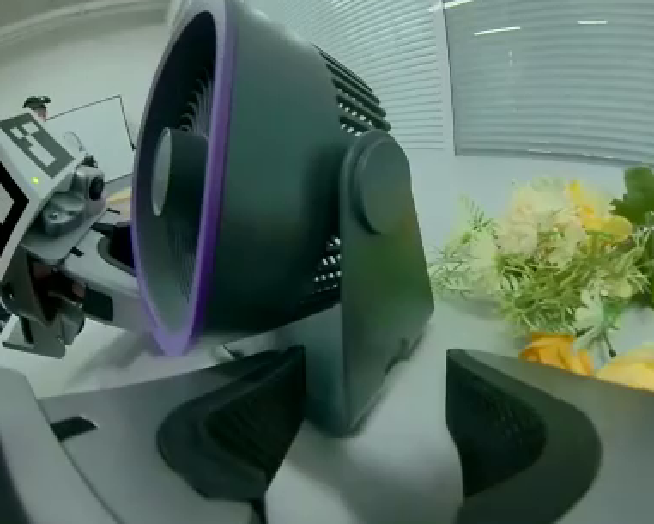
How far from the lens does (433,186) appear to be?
40.2 cm

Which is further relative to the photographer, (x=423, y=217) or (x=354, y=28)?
(x=354, y=28)

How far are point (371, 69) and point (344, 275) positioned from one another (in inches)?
34.53

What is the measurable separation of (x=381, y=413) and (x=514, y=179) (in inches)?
16.97

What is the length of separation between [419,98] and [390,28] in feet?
0.79

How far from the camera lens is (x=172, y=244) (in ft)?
0.50

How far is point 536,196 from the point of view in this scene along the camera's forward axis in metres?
0.11

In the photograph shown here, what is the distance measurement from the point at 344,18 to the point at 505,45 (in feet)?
1.86

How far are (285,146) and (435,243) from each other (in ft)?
0.71

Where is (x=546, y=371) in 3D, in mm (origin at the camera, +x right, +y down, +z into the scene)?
(64, 36, 59)

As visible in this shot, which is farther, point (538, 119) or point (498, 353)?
point (538, 119)

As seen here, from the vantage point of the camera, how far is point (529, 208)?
111 mm

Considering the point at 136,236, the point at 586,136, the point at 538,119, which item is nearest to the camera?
the point at 136,236

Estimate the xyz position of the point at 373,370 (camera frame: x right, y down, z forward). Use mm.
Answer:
(18, 45, 105)

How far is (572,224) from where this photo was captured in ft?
0.32

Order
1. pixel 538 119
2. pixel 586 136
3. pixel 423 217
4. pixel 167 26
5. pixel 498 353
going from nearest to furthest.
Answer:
pixel 498 353, pixel 423 217, pixel 586 136, pixel 538 119, pixel 167 26

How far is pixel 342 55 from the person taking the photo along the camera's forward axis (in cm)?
74.7

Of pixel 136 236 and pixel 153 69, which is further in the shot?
pixel 153 69

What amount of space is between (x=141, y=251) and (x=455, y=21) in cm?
78.3

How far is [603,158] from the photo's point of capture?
0.34m

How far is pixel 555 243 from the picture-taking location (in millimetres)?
100

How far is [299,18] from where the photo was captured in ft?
2.63

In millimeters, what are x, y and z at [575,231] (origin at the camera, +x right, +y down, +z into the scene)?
(125, -12, 95)
